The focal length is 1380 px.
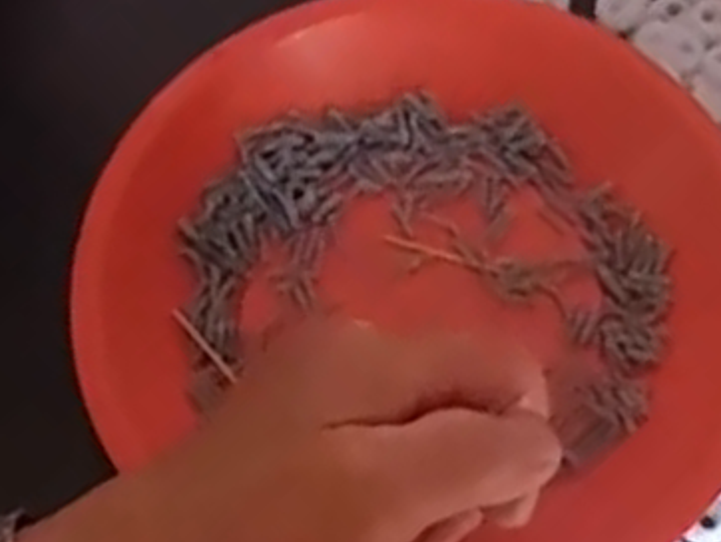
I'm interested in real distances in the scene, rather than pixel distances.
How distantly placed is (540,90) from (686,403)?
0.362ft

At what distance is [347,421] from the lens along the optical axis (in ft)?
0.980

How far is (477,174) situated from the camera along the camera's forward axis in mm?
436

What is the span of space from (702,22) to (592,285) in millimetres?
98

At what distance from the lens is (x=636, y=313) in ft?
1.352

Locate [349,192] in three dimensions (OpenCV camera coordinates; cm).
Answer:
(-0.3, -2.4, 43.3)

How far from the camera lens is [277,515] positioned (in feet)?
0.946

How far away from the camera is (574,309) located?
0.417 m

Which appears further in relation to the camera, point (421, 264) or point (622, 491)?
point (421, 264)

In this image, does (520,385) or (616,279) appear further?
(616,279)

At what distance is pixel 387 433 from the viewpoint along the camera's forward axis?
298 mm

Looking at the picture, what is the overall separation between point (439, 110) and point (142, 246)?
0.104 m

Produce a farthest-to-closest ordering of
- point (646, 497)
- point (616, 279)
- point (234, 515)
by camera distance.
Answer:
point (616, 279), point (646, 497), point (234, 515)

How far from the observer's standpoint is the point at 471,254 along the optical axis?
0.423 metres

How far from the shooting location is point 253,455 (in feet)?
0.984

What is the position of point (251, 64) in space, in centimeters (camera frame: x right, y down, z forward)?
(-3.4, -6.4, 43.3)

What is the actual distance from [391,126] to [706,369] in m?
0.125

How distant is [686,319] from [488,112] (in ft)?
0.297

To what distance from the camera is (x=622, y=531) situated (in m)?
0.368

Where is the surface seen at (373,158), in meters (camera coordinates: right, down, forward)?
(0.004, -0.035, 0.437)

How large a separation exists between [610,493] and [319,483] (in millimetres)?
121

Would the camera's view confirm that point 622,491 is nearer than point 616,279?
Yes

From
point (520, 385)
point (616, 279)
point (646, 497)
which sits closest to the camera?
point (520, 385)
